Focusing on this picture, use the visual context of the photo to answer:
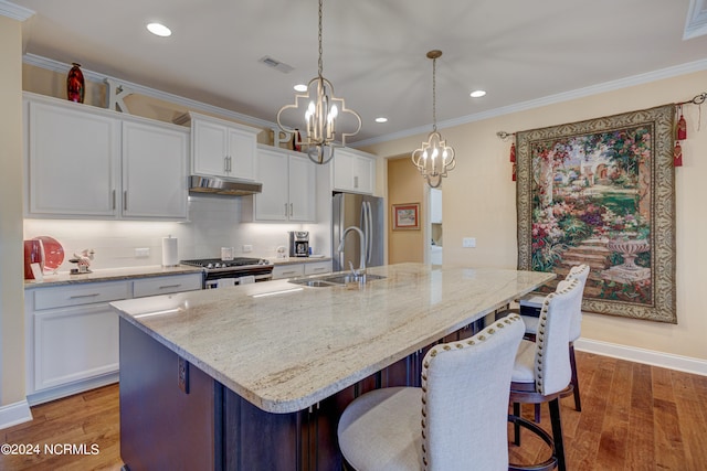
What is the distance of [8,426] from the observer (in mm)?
2139

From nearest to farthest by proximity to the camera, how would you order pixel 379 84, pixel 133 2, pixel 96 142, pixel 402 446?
pixel 402 446 → pixel 133 2 → pixel 96 142 → pixel 379 84

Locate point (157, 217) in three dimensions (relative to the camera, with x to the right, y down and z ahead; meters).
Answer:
(-1.83, -0.17, 3.15)

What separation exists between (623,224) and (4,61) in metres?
5.02

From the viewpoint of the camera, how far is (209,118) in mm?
3428

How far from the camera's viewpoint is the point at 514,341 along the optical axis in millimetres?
917

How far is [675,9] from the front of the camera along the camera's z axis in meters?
2.22

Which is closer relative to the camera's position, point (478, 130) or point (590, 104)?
point (590, 104)

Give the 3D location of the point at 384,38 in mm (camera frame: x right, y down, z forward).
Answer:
(237, -1490, 2539)

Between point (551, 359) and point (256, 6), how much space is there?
8.49 feet

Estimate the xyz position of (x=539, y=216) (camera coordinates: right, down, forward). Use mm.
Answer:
(2047, -207, 3707)

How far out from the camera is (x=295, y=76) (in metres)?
3.16

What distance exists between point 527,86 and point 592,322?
8.22ft

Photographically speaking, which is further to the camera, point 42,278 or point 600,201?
point 600,201

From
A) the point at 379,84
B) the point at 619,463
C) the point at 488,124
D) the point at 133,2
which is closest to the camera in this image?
the point at 619,463

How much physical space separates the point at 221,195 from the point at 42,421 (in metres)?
2.45

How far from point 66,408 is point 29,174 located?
171 cm

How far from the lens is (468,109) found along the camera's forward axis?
4.05m

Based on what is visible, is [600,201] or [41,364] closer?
[41,364]

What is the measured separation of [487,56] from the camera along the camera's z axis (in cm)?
282

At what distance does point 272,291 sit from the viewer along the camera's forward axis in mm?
1941

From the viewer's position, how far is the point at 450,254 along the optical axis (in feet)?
14.7

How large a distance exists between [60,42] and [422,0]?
2.70m
